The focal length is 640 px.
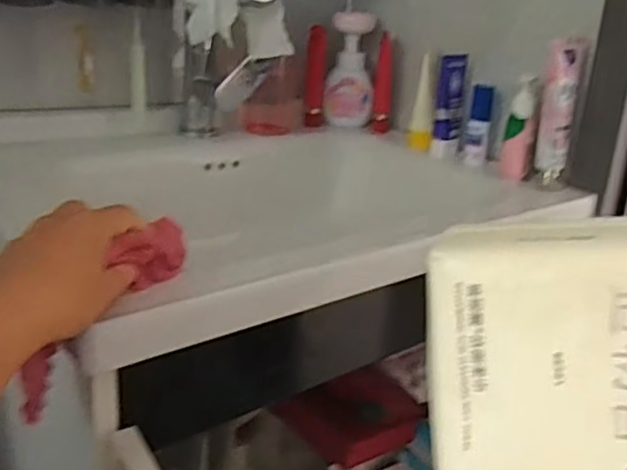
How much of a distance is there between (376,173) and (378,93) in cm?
13.9

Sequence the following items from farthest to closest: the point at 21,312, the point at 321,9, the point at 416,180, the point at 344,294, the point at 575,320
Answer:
the point at 321,9
the point at 416,180
the point at 344,294
the point at 21,312
the point at 575,320

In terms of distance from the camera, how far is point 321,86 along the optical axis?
1.002 meters

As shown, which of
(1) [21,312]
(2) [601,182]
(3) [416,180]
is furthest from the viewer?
(3) [416,180]

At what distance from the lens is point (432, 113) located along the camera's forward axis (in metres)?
0.867

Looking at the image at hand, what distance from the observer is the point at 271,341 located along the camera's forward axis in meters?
1.348

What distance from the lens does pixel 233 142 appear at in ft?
2.886

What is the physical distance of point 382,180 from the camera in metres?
0.918

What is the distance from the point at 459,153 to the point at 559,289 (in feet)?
2.152

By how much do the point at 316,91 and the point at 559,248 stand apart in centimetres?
79.0

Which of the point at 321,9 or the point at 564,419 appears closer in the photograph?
the point at 564,419

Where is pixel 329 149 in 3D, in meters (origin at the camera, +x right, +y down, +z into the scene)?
(0.024, -0.125, 0.911)

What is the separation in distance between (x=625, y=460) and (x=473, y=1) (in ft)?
2.457

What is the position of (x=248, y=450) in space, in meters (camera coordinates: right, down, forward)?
(-0.093, 0.314, 0.973)

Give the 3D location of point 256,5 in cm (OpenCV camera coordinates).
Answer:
(-6.5, -26.8, 73.3)

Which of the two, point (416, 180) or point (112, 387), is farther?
point (416, 180)

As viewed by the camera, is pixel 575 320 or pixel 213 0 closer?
pixel 575 320

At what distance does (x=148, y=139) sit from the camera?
833 millimetres

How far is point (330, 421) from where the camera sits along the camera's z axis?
0.873 metres

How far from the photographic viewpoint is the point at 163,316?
443 mm

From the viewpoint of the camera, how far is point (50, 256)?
0.378 metres

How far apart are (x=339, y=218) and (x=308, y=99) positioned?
20.8cm

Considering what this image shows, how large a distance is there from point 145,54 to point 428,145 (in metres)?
0.398
